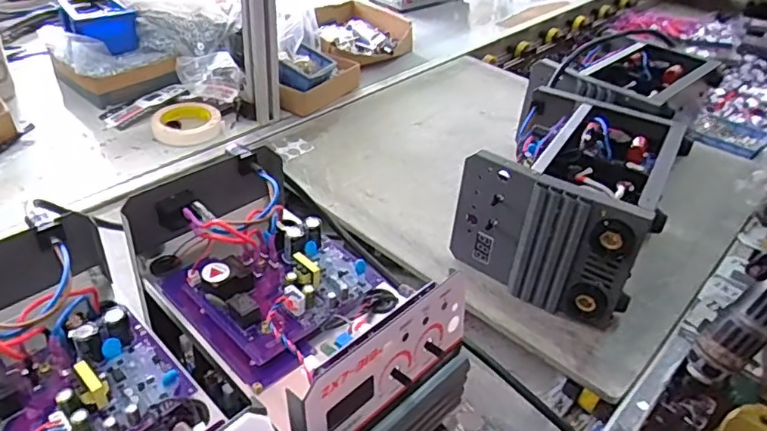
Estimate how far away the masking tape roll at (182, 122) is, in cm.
88.9
